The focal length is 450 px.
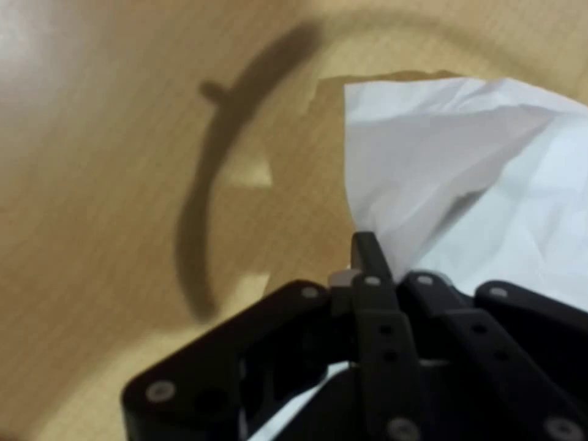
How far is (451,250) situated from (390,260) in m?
0.036

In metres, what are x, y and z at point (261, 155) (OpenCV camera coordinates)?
(-0.014, -0.028, 0.190)

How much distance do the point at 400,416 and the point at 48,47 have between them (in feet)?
0.599

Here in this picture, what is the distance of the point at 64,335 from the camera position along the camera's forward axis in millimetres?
186

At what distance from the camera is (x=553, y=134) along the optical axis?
16.9cm

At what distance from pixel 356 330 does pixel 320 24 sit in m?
0.140

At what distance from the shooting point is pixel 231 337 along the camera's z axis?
103mm

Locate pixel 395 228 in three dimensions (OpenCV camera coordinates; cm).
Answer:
(3.6, 0.3, 16.0)

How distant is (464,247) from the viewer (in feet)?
0.563

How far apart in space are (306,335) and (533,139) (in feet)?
0.376

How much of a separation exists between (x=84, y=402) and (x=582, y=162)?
225 millimetres

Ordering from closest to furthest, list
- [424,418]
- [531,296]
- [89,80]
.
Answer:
[424,418]
[531,296]
[89,80]

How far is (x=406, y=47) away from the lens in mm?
194

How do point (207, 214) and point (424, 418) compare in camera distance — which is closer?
point (424, 418)

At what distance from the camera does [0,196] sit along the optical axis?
17.8 cm

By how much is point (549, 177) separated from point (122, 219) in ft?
0.558

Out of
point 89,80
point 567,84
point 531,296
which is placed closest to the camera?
point 531,296

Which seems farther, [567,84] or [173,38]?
[567,84]

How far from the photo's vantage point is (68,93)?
17.8 cm

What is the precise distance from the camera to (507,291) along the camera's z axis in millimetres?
121

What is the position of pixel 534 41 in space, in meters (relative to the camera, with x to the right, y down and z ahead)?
(0.108, -0.080, 0.202)

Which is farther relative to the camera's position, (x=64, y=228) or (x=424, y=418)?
(x=64, y=228)

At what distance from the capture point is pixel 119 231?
0.609ft
